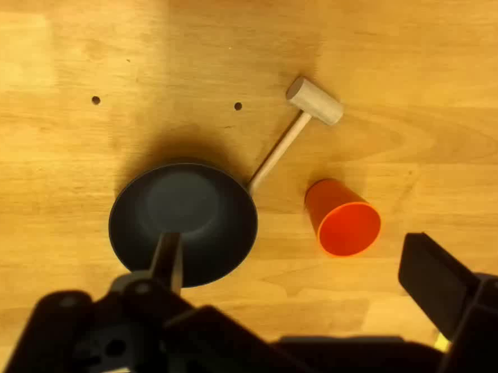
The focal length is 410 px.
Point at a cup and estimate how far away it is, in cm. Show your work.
Position in the image: (346, 220)
Edge pixels: (305, 194), (369, 245)
Apparent span = √((369 - 305)² + (245 - 194)²) = 82 px
Actual span ≈ 10.2 cm
Distance = focal length × actual span / apparent span = 410 × 10.2 / 82 = 51.0 cm
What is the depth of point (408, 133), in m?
0.517
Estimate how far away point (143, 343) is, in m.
0.115
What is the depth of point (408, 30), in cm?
45.7
